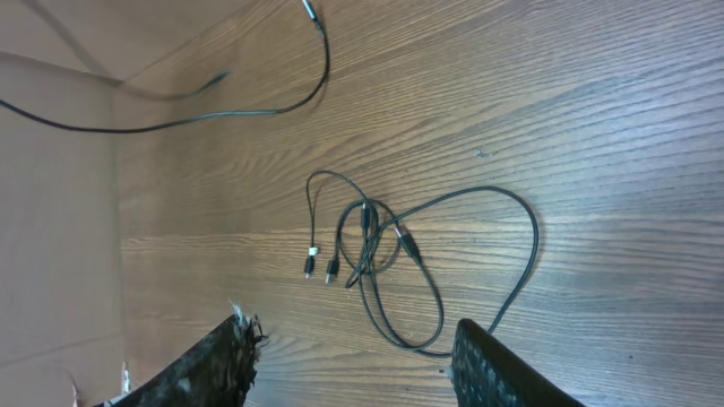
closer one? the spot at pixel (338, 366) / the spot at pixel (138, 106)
spot at pixel (338, 366)
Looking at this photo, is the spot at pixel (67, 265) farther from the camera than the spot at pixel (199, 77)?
yes
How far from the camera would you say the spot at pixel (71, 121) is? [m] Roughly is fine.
0.84
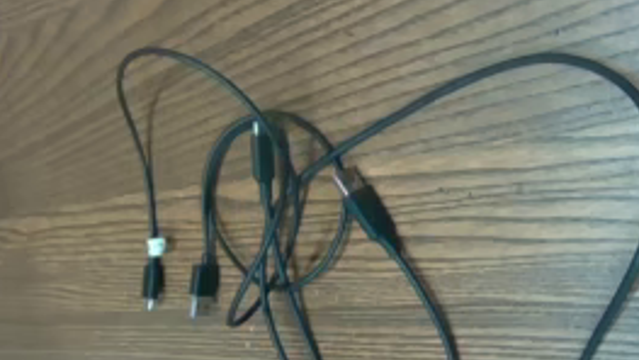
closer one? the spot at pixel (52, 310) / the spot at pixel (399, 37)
spot at pixel (399, 37)
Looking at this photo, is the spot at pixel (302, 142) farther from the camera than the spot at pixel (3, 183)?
no
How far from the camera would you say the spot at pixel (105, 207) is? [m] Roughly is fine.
0.51
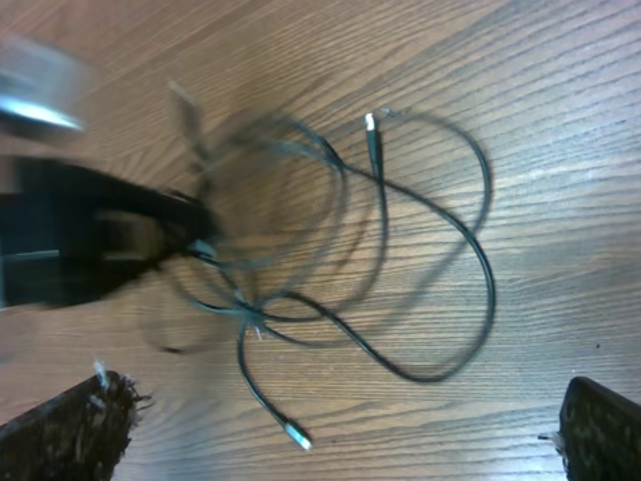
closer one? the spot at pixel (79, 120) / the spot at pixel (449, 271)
spot at pixel (449, 271)
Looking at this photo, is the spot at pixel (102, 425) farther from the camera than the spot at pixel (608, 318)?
no
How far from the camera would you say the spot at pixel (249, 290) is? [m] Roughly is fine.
0.43
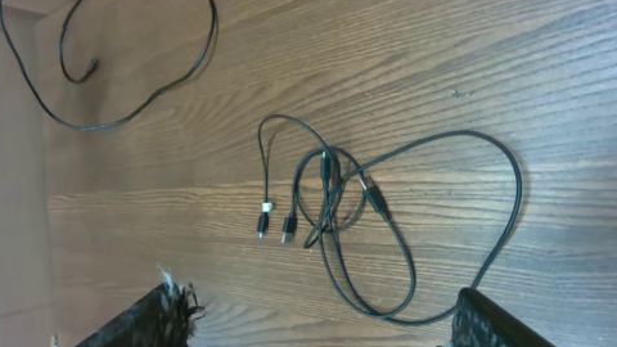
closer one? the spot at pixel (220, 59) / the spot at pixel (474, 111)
spot at pixel (474, 111)
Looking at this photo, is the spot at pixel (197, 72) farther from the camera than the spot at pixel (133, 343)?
yes
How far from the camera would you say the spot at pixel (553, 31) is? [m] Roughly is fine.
0.33
